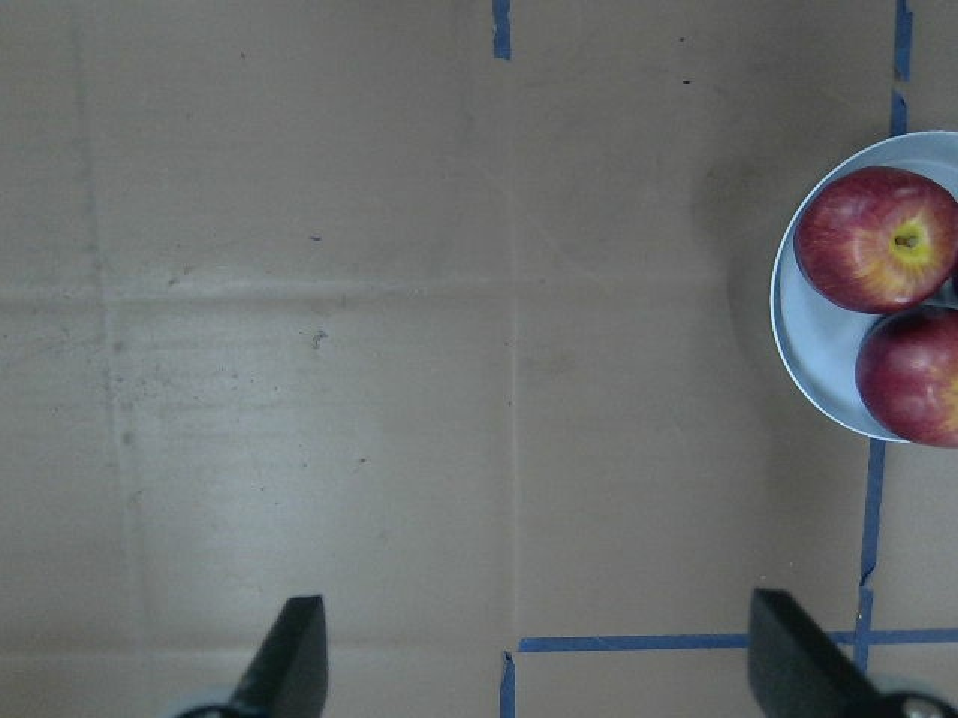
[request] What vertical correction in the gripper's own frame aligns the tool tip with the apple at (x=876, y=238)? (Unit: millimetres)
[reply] Go 100 millimetres up.
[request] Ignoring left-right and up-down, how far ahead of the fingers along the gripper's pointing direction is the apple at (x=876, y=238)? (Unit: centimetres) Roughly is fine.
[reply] Approximately 21 centimetres.
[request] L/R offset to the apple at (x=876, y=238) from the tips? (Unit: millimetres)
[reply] Should be 187 millimetres to the right.
